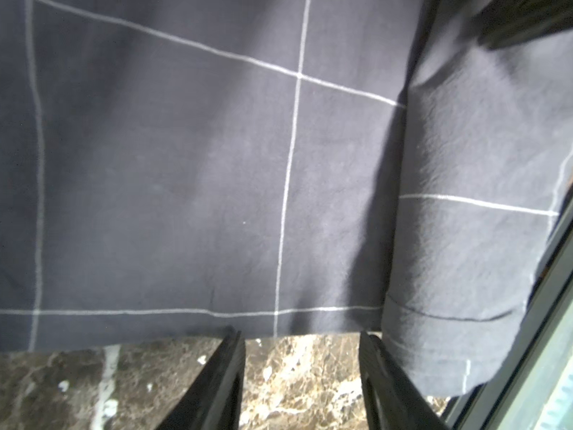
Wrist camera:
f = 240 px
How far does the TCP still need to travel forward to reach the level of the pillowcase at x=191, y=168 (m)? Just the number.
0.024

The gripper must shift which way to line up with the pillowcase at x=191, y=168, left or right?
left

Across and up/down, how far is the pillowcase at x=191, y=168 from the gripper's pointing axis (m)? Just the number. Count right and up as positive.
(-0.043, 0.061)

